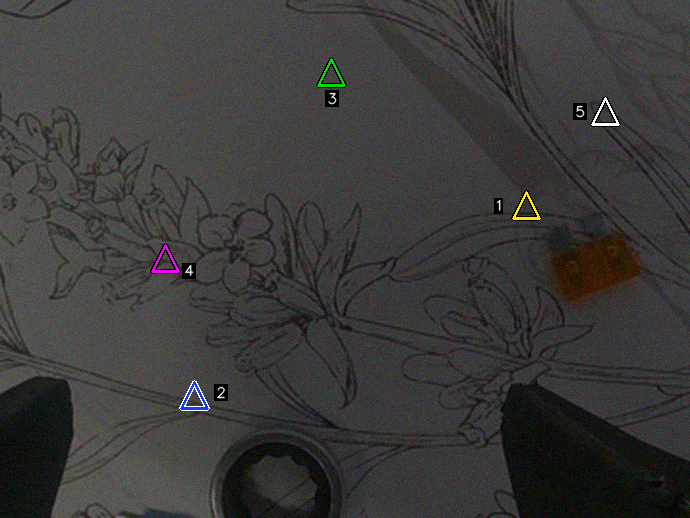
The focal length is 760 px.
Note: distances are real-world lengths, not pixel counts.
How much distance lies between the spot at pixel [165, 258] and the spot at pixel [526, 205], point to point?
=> 9.3 cm.
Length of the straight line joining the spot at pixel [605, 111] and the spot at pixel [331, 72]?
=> 7.0 cm.
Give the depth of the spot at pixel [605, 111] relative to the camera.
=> 19.8 cm.
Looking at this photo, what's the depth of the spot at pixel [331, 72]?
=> 20.0 cm.
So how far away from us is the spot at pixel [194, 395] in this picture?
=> 19.0 cm.
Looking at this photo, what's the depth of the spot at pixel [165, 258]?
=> 19.4 cm.
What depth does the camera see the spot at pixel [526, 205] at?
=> 19.5 cm.
